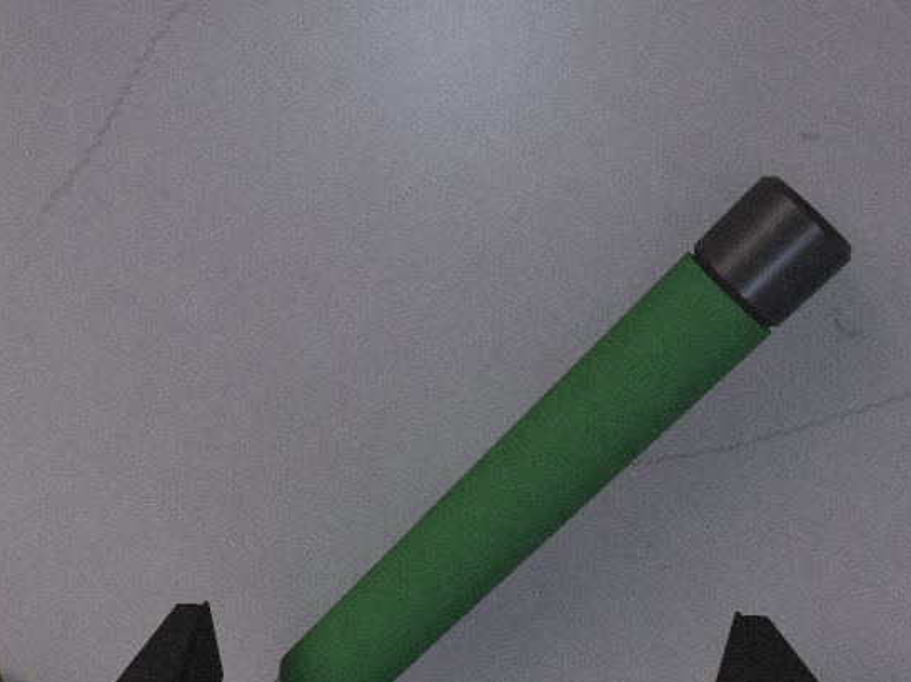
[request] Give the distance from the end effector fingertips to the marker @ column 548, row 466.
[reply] roughly 3.0 centimetres
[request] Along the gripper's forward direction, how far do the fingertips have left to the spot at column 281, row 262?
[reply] That'd be 1.8 centimetres.
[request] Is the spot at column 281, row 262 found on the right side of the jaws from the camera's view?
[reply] no
